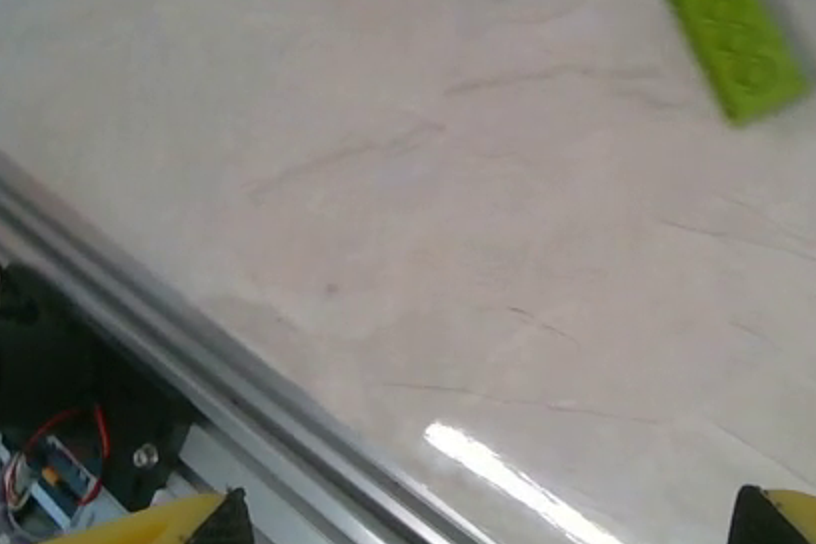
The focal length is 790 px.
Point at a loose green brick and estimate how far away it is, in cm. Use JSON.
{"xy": [739, 39], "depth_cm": 31.0}
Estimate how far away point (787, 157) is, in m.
0.303
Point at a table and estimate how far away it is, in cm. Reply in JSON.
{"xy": [447, 195], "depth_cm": 37.4}
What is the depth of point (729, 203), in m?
0.312
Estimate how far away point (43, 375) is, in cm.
43.0
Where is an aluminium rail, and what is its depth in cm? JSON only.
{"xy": [245, 415], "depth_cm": 41.7}
